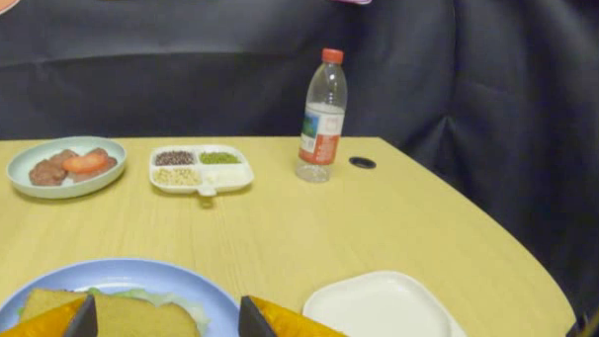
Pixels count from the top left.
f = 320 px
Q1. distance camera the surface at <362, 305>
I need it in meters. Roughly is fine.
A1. 0.28 meters.

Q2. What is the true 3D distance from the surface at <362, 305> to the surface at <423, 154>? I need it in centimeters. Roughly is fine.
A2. 84 centimeters.

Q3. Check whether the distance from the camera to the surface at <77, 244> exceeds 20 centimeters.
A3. Yes.

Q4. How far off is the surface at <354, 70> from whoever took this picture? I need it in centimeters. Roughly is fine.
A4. 84 centimeters.

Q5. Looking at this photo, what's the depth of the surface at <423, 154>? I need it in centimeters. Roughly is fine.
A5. 101 centimeters.

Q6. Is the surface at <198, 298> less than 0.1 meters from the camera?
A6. No.

